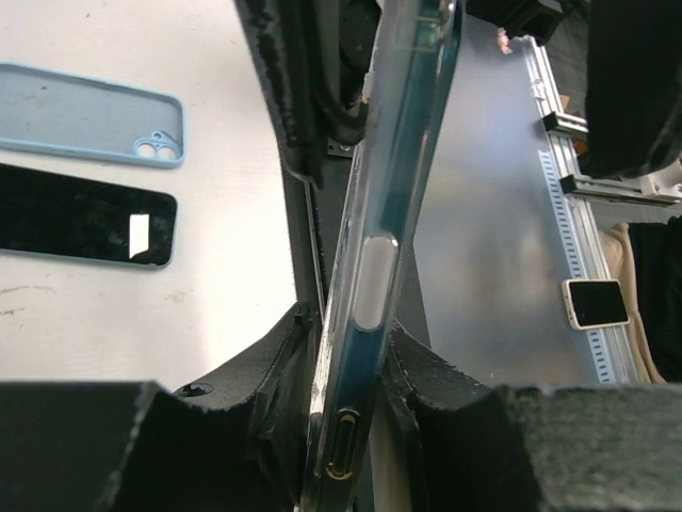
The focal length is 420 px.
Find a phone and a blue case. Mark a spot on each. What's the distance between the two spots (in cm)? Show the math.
Phone: at (53, 213), depth ≈ 33.1 cm
Blue case: at (55, 112), depth ≈ 34.9 cm
Offset across the image ≈ 8.8 cm
Depth offset = 34.9 − 33.1 = 1.8 cm
Distance = √(offset across the image² + depth offset²) = √(8.8² + 1.8²) = 9.0 cm
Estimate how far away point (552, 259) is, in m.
0.655
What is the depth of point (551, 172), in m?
0.721
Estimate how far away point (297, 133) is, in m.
0.068
